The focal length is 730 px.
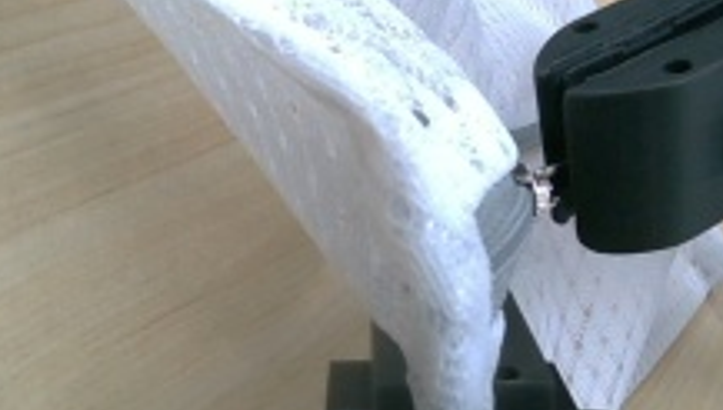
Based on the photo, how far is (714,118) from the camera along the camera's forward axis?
8.3 centimetres

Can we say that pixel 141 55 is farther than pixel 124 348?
Yes

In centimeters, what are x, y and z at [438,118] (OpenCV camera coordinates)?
(0.8, -0.9, 7.9)

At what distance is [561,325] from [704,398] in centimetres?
10.7

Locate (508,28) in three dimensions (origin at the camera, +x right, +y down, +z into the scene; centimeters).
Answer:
(4.8, -5.7, 24.3)

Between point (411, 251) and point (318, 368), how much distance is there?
0.268 feet

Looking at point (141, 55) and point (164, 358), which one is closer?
point (164, 358)

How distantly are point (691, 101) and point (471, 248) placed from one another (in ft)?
0.096

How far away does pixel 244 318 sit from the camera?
5.75 inches

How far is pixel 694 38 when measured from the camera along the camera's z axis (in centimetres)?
8.8

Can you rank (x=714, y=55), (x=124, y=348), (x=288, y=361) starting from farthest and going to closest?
1. (x=288, y=361)
2. (x=124, y=348)
3. (x=714, y=55)

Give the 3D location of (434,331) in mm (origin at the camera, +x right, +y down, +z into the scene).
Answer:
(8, 14, 79)

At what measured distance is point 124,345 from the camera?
0.127 metres

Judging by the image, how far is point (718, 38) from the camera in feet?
0.280

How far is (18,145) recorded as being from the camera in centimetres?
13.0

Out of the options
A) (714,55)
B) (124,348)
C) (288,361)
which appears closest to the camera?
(714,55)

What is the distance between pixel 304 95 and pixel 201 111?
0.268 feet

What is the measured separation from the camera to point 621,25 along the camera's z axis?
3.70 inches

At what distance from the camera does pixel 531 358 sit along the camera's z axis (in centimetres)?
8.6

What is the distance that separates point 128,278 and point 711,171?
0.098 metres

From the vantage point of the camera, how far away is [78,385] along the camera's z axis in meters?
0.118

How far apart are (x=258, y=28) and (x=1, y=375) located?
0.072 meters

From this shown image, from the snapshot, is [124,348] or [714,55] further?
[124,348]
